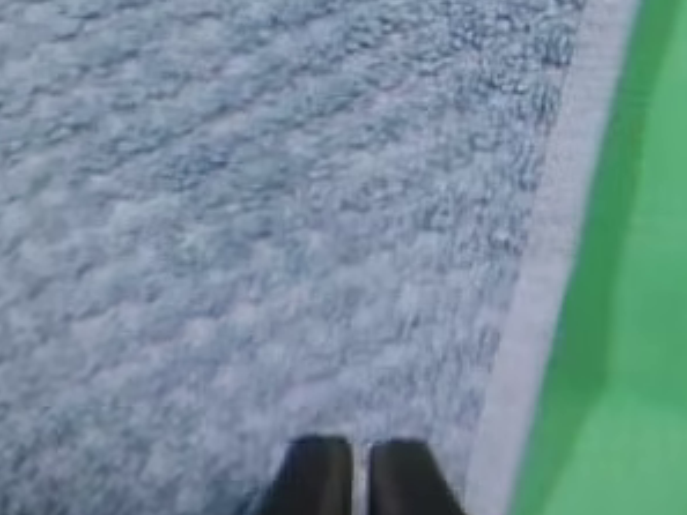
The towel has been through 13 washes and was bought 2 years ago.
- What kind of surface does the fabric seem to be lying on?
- It seems to be lying on a plain, bright green surface.
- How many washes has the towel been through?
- 13 washes
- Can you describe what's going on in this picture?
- A blurry close-up shows a grey-blue, fluffy towel filling most of the view, with a smooth, paler band along its right edge. Bright green shows beyond that edge, and two dark gripper tips poke in at the bottom.
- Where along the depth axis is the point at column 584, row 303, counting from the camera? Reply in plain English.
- I'd estimate 191 millimeters.
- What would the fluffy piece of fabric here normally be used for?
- Drying things or wiping them
